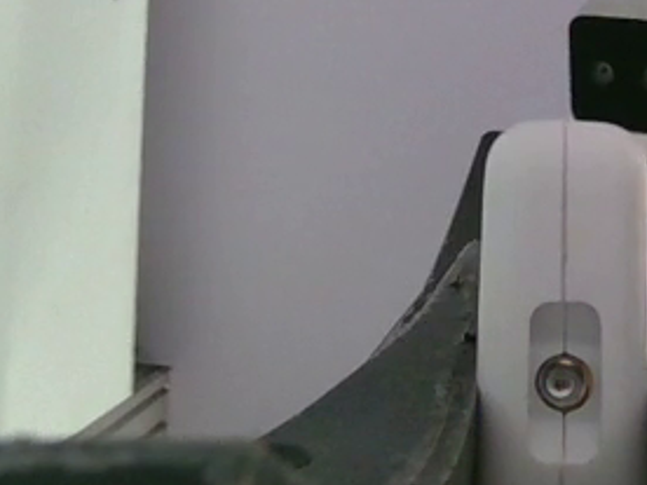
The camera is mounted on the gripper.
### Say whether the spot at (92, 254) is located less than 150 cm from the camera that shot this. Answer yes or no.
Yes.

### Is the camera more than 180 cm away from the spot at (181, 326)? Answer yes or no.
No.

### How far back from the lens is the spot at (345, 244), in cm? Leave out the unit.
88.5

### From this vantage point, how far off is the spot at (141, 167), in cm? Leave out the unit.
91.5

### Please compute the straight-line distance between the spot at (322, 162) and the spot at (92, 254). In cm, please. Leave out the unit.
19.8

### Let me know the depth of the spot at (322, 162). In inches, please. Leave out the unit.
34.6

